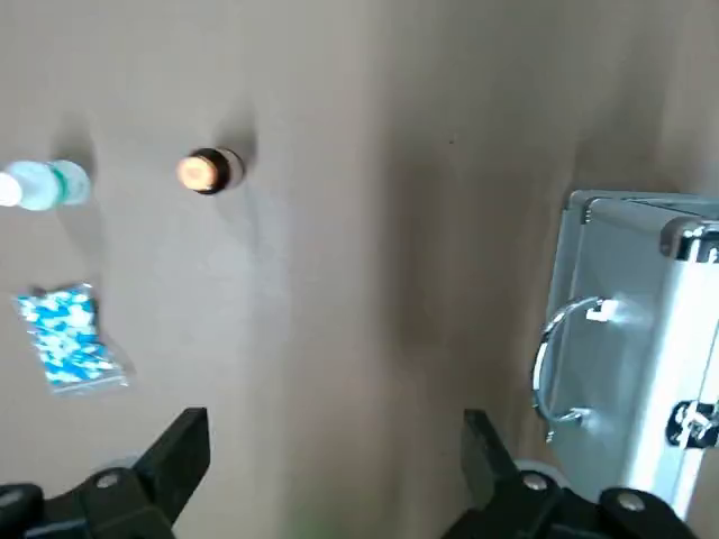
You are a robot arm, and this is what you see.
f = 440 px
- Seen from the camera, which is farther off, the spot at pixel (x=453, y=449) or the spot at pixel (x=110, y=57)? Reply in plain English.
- The spot at pixel (x=453, y=449) is more distant.
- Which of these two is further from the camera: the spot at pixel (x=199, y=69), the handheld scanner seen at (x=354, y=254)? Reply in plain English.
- No handheld scanner in view, so I can't say.
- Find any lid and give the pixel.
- (x=640, y=338)
